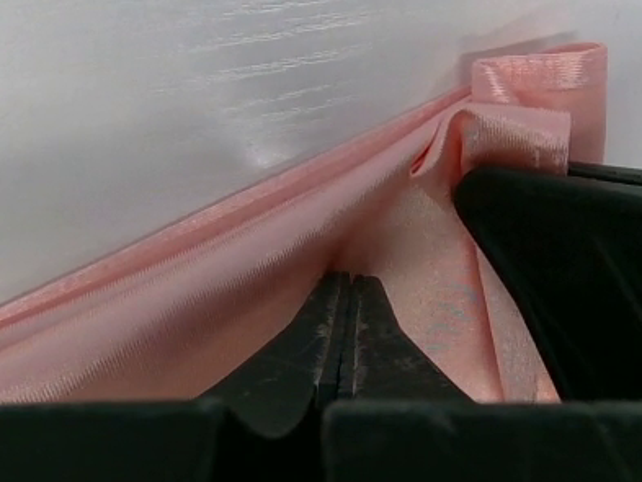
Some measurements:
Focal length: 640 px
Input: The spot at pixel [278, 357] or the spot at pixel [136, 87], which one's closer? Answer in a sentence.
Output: It's the spot at pixel [278, 357].
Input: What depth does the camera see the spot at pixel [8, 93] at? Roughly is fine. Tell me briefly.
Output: Approximately 0.11 m.
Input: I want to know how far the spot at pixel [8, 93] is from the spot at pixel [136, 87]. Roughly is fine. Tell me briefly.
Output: Straight line: 0.02 m.
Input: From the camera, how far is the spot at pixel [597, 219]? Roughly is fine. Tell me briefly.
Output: 0.12 m from the camera.
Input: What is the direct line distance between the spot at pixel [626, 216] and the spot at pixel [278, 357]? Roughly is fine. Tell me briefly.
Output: About 0.07 m apart.
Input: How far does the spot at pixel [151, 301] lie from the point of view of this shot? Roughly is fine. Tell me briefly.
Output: Maybe 0.13 m.
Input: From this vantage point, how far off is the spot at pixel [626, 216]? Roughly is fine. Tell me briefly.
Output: 0.11 m from the camera.
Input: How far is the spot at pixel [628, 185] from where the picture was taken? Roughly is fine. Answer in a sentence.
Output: It's roughly 0.12 m from the lens.
